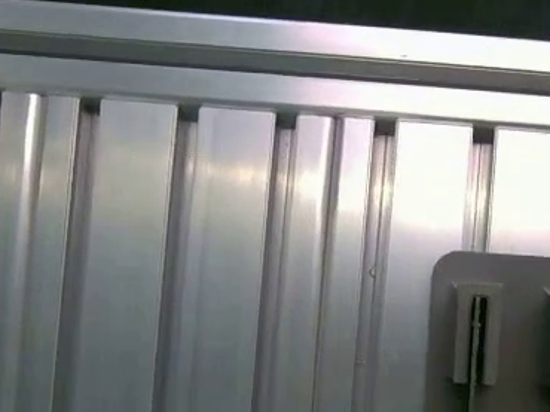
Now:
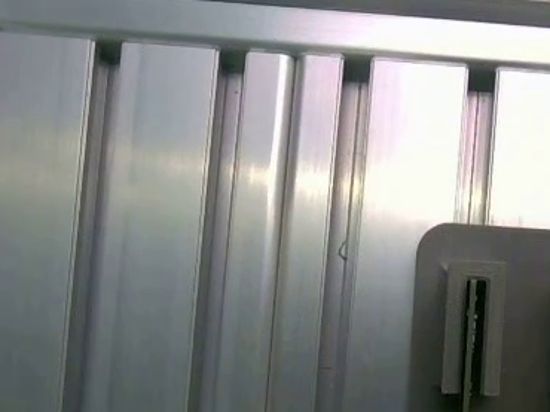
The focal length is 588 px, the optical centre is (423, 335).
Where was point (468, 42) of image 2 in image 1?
[474, 107]
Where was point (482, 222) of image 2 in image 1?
[483, 249]
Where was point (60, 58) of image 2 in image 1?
[150, 118]
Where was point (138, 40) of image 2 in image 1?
[212, 105]
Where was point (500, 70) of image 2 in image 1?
[498, 129]
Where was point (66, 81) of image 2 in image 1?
[155, 137]
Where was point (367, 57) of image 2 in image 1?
[393, 118]
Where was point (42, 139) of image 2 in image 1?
[136, 183]
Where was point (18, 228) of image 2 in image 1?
[117, 253]
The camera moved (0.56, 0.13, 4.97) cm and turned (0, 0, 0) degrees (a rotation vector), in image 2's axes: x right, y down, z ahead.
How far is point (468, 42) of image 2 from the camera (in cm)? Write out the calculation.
Match in image 1: (474, 107)
Lens distortion: small
Without the rotation = (474, 107) rotated by (0, 0, 0) degrees = (474, 107)
Shift in y = 107 - 42 = 65 px
Pixels from centre = 107 - 335 = -228 px
Depth = (focal length × move down - pixels from centre × move ahead) / shift = (588 × 0.13 - (-228) × 4.97) / 65 = (76.44 - (-1133.16)) / 65 = 1209.6 / 65 = 18.6 cm
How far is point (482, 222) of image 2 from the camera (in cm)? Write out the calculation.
Match in image 1: (483, 249)
Lens distortion: small
Without the rotation = (483, 249) rotated by (0, 0, 0) degrees = (483, 249)
Shift in y = 249 - 222 = 27 px
Pixels from centre = 249 - 335 = -86 px
Depth = (focal length × move down - pixels from centre × move ahead) / shift = (588 × 0.13 - (-86) × 4.97) / 27 = (76.44 - (-427.42)) / 27 = 503.86 / 27 = 18.7 cm
